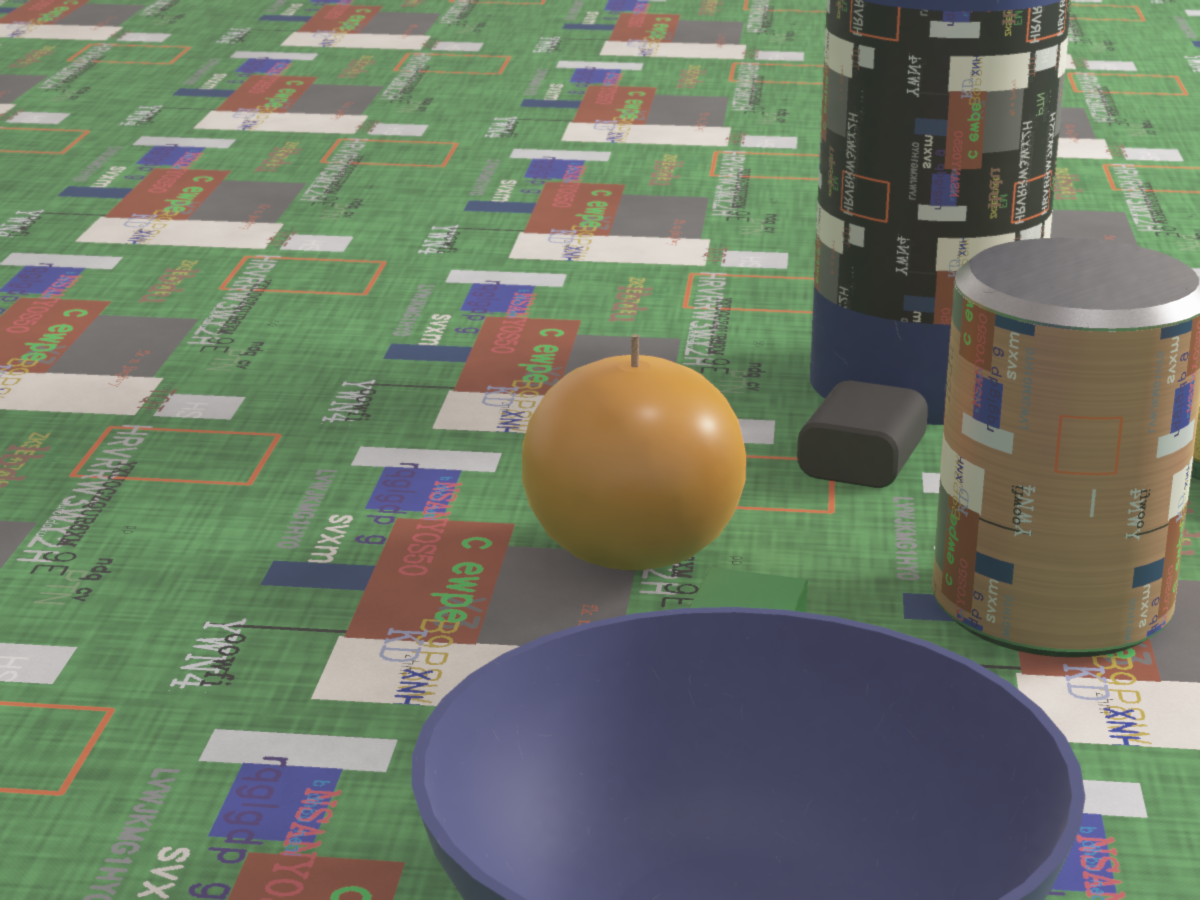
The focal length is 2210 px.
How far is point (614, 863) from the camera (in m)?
0.550
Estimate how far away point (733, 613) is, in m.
0.577
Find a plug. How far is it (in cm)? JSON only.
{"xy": [862, 434], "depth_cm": 76.6}
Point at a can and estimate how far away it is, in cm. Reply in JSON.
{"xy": [1067, 444], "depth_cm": 63.0}
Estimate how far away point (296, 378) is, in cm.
86.6
